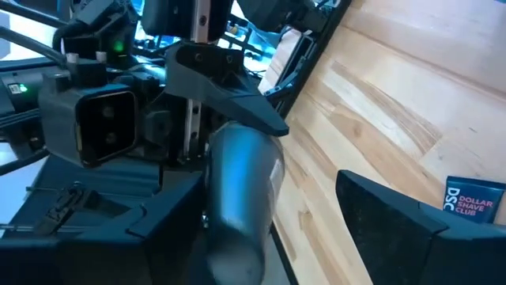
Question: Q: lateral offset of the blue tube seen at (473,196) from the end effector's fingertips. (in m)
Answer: right by 0.199

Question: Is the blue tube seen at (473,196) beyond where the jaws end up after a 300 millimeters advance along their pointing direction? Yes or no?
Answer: No.

